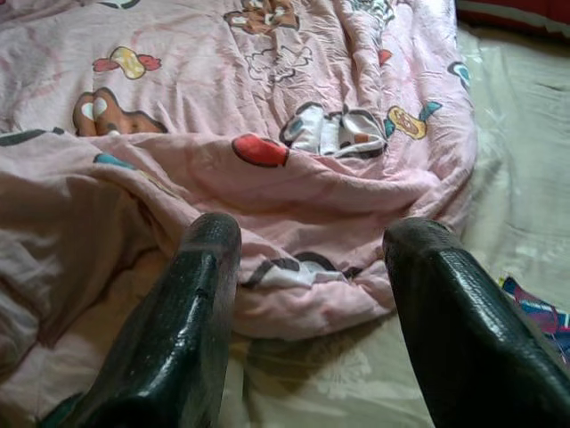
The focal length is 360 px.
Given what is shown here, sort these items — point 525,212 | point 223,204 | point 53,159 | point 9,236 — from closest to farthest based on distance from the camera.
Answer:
point 9,236 < point 53,159 < point 223,204 < point 525,212

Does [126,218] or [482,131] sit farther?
[482,131]

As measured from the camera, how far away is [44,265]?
0.286 meters

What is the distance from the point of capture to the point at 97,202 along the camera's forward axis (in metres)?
0.299

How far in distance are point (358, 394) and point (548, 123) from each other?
63.5 centimetres

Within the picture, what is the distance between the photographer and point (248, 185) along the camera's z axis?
39.9 cm

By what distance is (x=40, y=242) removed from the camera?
283mm

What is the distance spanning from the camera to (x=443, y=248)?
7.3cm

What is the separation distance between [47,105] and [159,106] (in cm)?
15.1

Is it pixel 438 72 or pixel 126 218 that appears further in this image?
pixel 438 72

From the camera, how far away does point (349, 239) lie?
1.327 feet

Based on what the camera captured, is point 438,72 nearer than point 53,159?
No

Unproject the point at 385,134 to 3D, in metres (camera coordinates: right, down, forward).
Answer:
(0.145, -0.118, 0.532)

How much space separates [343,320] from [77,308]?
241mm

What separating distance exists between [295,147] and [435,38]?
481 mm

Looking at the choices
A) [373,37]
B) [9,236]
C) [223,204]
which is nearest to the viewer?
[9,236]

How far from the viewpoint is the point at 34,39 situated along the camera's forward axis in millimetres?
566

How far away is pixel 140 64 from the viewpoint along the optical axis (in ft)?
2.008

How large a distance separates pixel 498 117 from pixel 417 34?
262mm

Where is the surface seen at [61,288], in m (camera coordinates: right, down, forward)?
(-0.190, 0.062, 0.301)

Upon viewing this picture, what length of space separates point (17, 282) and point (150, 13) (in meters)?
0.639

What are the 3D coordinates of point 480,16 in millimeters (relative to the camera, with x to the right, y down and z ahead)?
(495, -507, 914)

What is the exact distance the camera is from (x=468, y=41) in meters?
0.861
